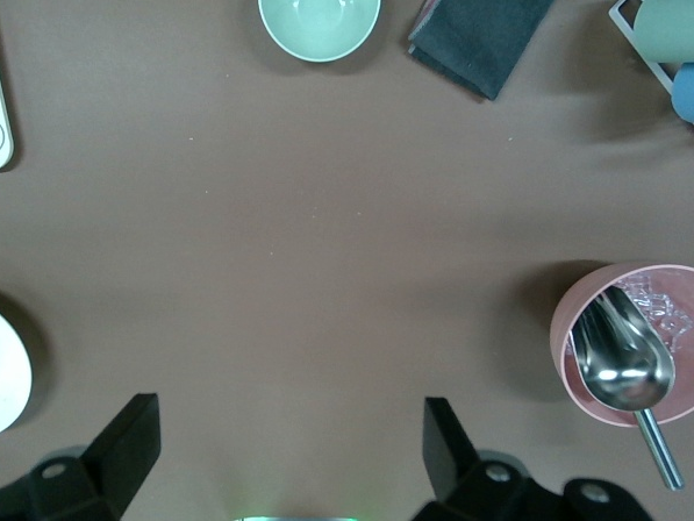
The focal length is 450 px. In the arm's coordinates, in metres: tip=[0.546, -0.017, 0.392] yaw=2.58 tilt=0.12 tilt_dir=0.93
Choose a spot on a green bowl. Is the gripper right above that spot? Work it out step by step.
Green bowl: at (317, 6)
Going straight down, the gripper lands at: (315, 219)
Gap right in the picture ≈ 0.007 m
Gap up in the picture ≈ 0.229 m
Picture right, in the arm's axes = (cos(yaw), sin(yaw)) = (cos(2.58), sin(2.58)) = (-0.846, 0.533)
Picture up, in the arm's axes = (-sin(yaw), cos(yaw)) = (-0.533, -0.846)
Move = gap right * picture right + gap up * picture up = 0.007 * (-0.846, 0.533) + 0.229 * (-0.533, -0.846) = (-0.128, -0.190) m
Target = tip + move = (0.546, -0.017) + (-0.128, -0.190) = (0.418, -0.207) m
Length of the move = sqrt((-0.128)^2 + (-0.190)^2) = 0.229 m
Lined up (within 0.02 m)? 0.229 >= 0.02, so no
